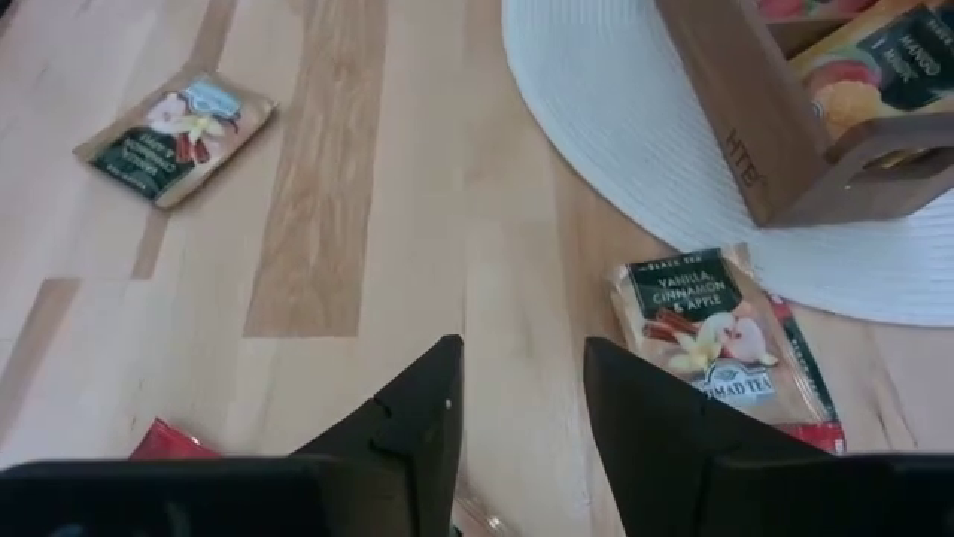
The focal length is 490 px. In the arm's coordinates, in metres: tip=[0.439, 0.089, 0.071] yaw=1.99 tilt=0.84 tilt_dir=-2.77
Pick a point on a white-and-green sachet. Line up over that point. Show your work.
White-and-green sachet: pixel (701, 328)
Spot straight below the gripper: (495, 422)
Error right in the image ≈ 0.081 m
Error up in the image ≈ 0.034 m
Image right, in the arm's axes = (cos(yaw), sin(yaw)) = (cos(1.99), sin(1.99)) = (-0.407, 0.913)
Image up, in the arm's axes = (-sin(yaw), cos(yaw)) = (-0.913, -0.407)
Move = error right * image right + error up * image up = 0.081 * (-0.407, 0.913) + 0.034 * (-0.913, -0.407) = (-0.064, 0.060) m
Target = tip + move = (0.439, 0.089) + (-0.064, 0.060) = (0.375, 0.149) m
Length of the move = sqrt((-0.064)^2 + 0.060^2) = 0.088 m
Lined up before moving (within 0.02 m)? 0.088 >= 0.02, so no
